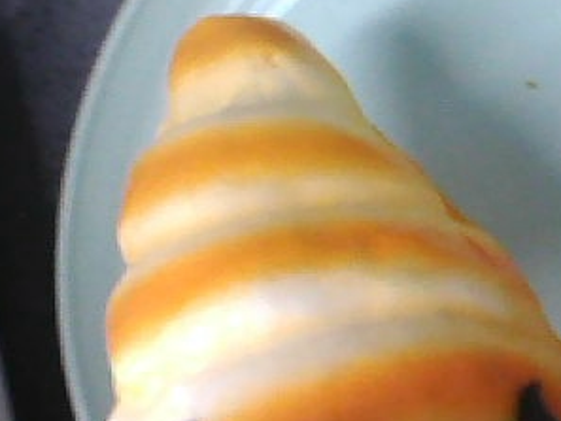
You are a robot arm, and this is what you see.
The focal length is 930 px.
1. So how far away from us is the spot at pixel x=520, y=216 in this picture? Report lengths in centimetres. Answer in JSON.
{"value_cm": 19.9}
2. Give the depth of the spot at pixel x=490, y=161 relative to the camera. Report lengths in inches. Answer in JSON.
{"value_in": 8.1}
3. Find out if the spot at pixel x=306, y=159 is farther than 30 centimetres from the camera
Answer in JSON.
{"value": false}
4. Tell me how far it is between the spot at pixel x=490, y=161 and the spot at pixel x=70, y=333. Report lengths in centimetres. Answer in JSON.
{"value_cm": 11.5}
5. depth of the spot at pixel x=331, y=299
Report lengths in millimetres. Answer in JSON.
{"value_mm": 113}
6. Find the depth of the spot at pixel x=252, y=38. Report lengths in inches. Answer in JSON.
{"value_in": 6.1}
